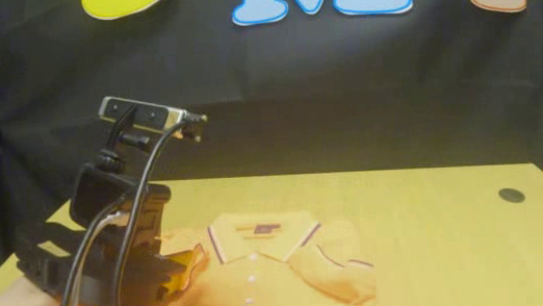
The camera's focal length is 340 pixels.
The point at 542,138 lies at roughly 570 millimetres from the camera.
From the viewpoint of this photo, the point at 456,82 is 587 millimetres away.
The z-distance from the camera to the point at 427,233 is 436 millimetres.
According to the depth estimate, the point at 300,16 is 597 millimetres from the camera.
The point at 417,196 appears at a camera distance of 548 millimetres.
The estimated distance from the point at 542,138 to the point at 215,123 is 730 millimetres.
